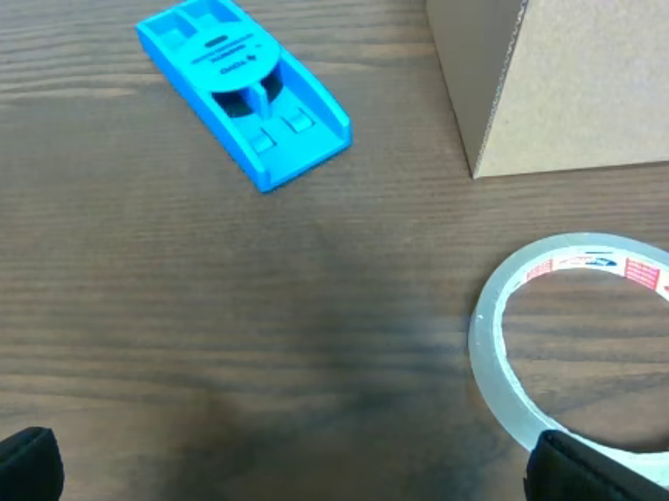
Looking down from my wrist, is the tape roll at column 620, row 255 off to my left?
No.
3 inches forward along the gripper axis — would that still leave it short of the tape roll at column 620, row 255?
Yes.
